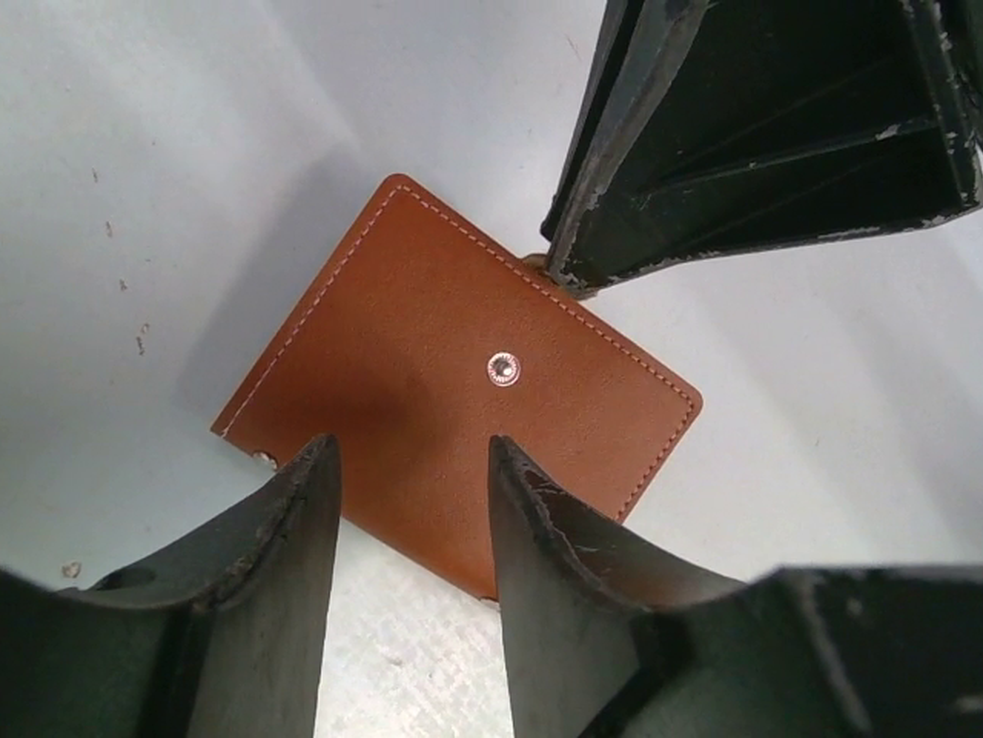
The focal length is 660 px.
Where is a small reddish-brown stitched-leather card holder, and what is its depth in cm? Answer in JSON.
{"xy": [436, 352], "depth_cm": 16.8}
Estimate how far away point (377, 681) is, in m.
0.177
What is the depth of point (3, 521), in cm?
15.3
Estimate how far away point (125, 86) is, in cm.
17.8
